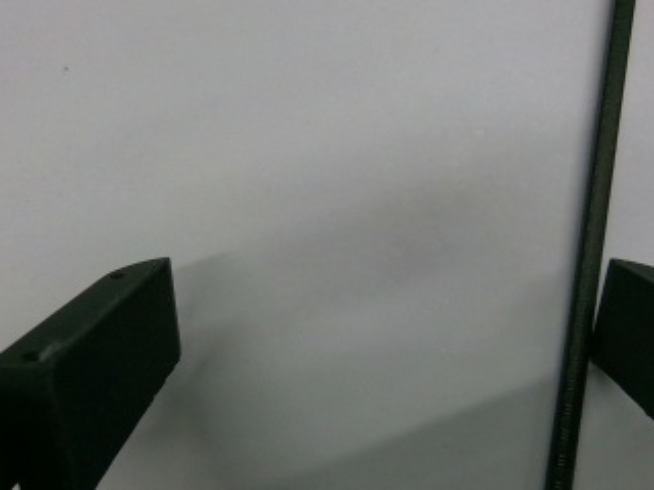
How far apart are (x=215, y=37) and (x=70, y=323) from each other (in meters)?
0.104

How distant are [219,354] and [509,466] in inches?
2.73

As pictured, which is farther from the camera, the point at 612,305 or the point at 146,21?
the point at 146,21

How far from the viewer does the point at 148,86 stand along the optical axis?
0.134 m

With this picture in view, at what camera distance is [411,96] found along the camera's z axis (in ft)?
0.402

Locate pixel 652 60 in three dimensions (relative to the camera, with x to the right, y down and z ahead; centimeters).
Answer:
(9.0, -5.1, 11.8)

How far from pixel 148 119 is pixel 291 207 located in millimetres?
52

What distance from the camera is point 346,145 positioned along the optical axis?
12.0cm

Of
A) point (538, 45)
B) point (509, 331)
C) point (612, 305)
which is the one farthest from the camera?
point (538, 45)

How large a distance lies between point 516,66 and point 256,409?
114 millimetres

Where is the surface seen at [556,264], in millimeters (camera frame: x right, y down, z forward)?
(55, 5, 104)

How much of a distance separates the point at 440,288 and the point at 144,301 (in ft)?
0.213

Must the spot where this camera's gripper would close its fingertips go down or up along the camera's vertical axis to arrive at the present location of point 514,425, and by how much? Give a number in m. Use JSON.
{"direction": "down", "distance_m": 0.032}

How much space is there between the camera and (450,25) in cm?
12.9

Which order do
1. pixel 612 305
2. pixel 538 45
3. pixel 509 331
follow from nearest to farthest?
pixel 612 305
pixel 509 331
pixel 538 45

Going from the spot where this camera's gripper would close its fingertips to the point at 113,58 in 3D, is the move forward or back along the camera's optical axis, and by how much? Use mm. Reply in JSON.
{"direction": "forward", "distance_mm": 26}

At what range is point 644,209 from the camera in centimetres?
10.6

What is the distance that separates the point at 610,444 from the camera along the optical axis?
0.091m

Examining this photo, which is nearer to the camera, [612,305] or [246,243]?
[612,305]

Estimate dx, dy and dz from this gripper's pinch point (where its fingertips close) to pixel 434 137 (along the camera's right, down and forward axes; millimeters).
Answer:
(14, -36, 5)

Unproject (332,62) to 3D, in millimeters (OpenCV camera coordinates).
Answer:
(2, -53, 129)

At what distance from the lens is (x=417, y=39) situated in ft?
0.422

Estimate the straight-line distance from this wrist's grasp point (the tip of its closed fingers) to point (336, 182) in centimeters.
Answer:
2.7

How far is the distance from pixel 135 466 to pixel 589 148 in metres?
0.135

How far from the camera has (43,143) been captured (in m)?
0.132

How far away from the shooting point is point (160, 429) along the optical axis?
0.339 feet
